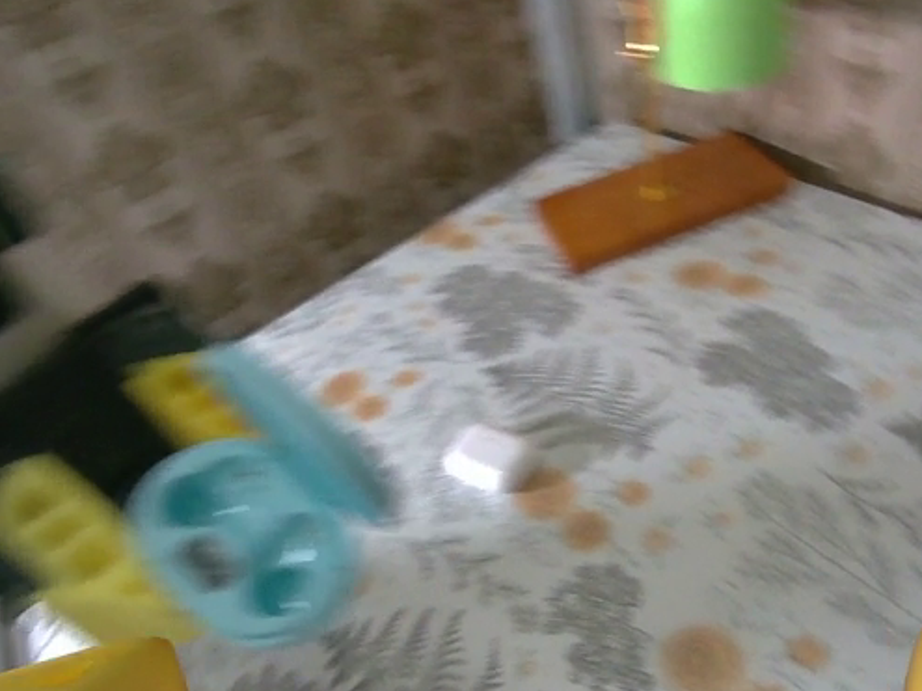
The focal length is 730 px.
If the pale-blue charging case at (244, 522) were pushed to the right in the image, would it end up nearer the photo's centre?
yes

Which side of the pale-blue charging case at (244, 522) do I nudge, right or left, so it ends up farther from the middle of the image?
right

